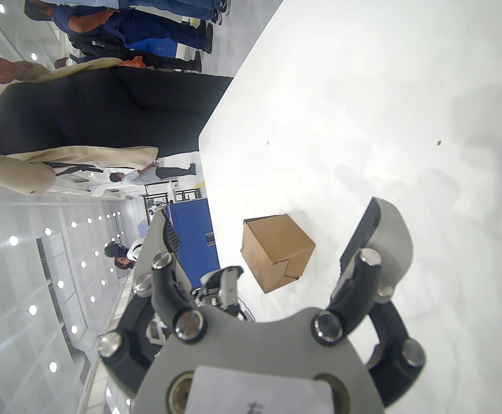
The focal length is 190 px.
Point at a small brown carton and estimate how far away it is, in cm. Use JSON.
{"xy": [277, 251], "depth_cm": 26.2}
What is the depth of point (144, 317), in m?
0.07
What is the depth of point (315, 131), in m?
0.25
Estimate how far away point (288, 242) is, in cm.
27.7
